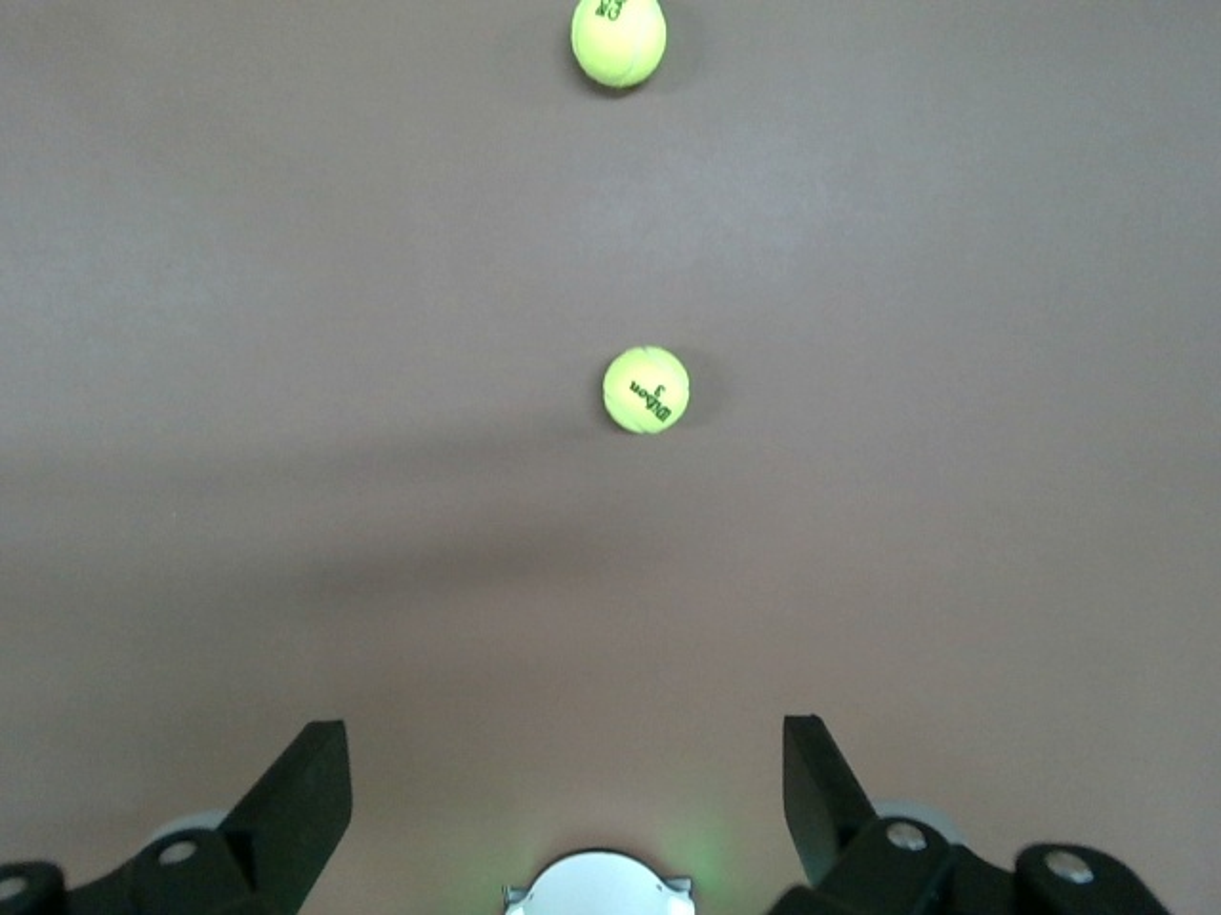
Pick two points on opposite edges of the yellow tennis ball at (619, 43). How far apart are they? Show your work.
Physical size ≈ 6.6 cm
Opposite edges: (573, 43), (664, 43)
Size in pixels = 664 − 573 = 91 px
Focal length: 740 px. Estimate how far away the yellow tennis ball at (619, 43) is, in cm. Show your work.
Distance = focal length × physical size / size in pixels = 740 × 6.6 / 91 = 53.7 cm
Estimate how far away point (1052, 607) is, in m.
0.662
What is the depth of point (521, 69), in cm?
56.9
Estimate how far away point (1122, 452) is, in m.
0.631
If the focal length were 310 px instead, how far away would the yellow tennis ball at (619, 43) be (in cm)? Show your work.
Distance = focal length × physical size / size in pixels = 310 × 6.6 / 91 = 22.5 cm
